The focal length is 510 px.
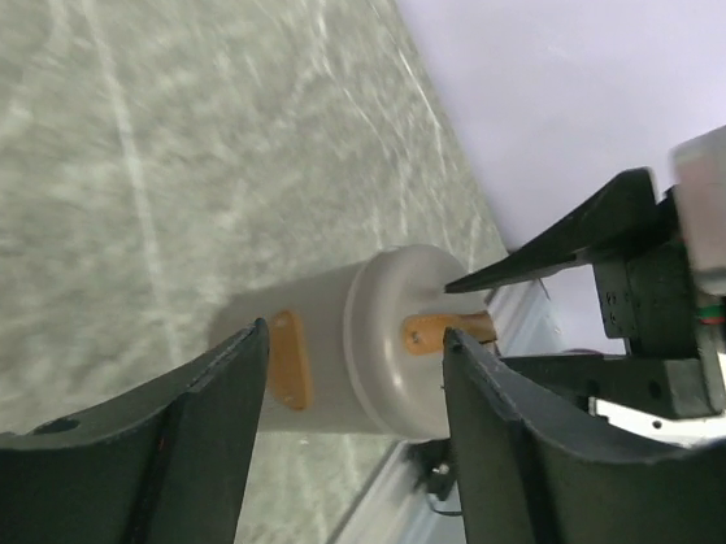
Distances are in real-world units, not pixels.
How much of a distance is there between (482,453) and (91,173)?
304 millimetres

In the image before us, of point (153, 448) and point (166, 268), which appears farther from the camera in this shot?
point (166, 268)

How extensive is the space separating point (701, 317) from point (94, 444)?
7.06 inches

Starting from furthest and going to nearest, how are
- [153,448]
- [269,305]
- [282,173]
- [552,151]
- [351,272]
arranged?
[552,151] > [282,173] > [269,305] > [351,272] > [153,448]

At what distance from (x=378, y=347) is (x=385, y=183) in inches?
12.35

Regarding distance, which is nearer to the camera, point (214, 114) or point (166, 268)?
point (166, 268)

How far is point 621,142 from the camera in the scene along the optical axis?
1.982 ft

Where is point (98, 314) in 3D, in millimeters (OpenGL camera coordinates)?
(-157, -25, -302)

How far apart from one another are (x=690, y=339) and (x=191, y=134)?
1.093 feet

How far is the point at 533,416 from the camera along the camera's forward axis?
82 millimetres

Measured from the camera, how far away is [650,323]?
202 millimetres

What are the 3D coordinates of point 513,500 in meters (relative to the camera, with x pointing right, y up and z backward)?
(0.023, -0.034, -0.075)

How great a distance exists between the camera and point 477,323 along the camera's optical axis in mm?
272

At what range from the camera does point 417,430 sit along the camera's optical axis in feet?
0.827

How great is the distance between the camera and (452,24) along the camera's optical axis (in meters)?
0.638

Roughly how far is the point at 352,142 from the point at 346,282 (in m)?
0.267

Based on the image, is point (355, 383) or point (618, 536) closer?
point (618, 536)

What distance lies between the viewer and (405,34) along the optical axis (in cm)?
61.3

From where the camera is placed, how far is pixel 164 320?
1.084 feet

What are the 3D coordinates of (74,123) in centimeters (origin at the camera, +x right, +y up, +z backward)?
(-17.6, 9.0, -31.2)

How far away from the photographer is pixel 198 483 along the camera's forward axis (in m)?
0.095

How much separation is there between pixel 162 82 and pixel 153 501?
34.9 cm

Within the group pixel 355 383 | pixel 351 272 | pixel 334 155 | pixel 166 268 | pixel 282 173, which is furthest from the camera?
pixel 334 155
